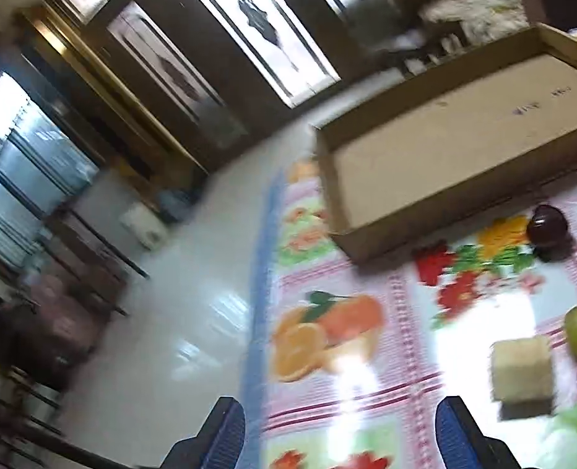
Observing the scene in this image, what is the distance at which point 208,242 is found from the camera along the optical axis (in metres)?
2.640

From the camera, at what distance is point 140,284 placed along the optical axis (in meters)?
2.974

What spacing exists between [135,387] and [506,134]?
2.229 metres

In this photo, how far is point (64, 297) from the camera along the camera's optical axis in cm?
272.7

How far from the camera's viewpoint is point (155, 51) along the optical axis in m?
2.897

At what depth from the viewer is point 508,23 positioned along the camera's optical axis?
4.526 ft

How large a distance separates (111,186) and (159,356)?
191.7 centimetres

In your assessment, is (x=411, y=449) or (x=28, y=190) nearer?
(x=411, y=449)

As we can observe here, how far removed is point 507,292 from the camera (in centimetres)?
19.9

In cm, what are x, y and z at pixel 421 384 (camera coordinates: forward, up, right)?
(19.4, -8.4, 7.5)

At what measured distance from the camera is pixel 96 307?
289.2 cm

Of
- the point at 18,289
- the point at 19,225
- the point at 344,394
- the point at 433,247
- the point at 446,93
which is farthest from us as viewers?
the point at 19,225

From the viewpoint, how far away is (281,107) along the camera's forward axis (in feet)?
10.790

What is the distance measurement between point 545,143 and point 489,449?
0.721ft

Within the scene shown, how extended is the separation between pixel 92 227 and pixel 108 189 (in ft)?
1.362

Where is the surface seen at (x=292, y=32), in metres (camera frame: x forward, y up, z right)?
(2.875, 1.696, -0.019)

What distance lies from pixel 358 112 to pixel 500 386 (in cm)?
34.6

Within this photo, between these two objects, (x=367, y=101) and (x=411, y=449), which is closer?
(x=411, y=449)

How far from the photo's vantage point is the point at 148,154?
3.386 metres

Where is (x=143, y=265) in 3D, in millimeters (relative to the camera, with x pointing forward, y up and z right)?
(3214, -229, -1283)

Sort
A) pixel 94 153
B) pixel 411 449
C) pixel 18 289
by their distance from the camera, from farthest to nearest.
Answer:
pixel 94 153 → pixel 18 289 → pixel 411 449

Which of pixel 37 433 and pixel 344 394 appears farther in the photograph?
pixel 37 433

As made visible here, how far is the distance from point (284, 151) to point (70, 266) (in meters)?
1.975
